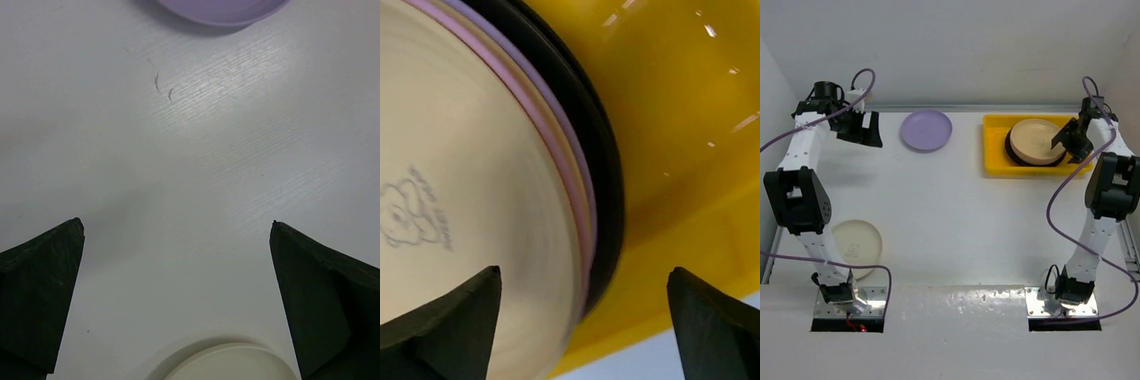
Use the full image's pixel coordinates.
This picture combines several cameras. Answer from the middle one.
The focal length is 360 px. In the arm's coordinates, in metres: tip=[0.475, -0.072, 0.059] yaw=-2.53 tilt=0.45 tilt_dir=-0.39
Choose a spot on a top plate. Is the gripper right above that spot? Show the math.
Top plate: at (404, 181)
Where the gripper would land: (584, 273)
Gap right in the image: about -0.086 m
Gap up in the image: about 0.031 m
Image right, in the arm's axes = (cos(yaw), sin(yaw)) = (cos(-2.53), sin(-2.53)) = (-0.819, -0.574)
Image up, in the arm's axes = (-sin(yaw), cos(yaw)) = (0.574, -0.819)
Move = gap right * image right + gap up * image up = -0.086 * (-0.819, -0.574) + 0.031 * (0.574, -0.819) = (0.088, 0.024) m
Target = tip + move = (0.475, -0.072) + (0.088, 0.024) = (0.563, -0.048) m
Length of the move = sqrt(0.088^2 + 0.024^2) = 0.091 m
Lined up (within 0.02 m)? 0.091 >= 0.02, so no
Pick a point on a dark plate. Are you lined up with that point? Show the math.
Dark plate: at (598, 154)
Where the gripper would land: (584, 273)
Gap right in the image: about -0.001 m
Gap up in the image: about 0.044 m
Image right, in the arm's axes = (cos(yaw), sin(yaw)) = (cos(-2.53), sin(-2.53)) = (-0.819, -0.574)
Image up, in the arm's axes = (-sin(yaw), cos(yaw)) = (0.574, -0.819)
Move = gap right * image right + gap up * image up = -0.001 * (-0.819, -0.574) + 0.044 * (0.574, -0.819) = (0.026, -0.035) m
Target = tip + move = (0.475, -0.072) + (0.026, -0.035) = (0.501, -0.107) m
Length of the move = sqrt(0.026^2 + (-0.035)^2) = 0.044 m
Lined up (within 0.02 m)? 0.044 >= 0.02, so no
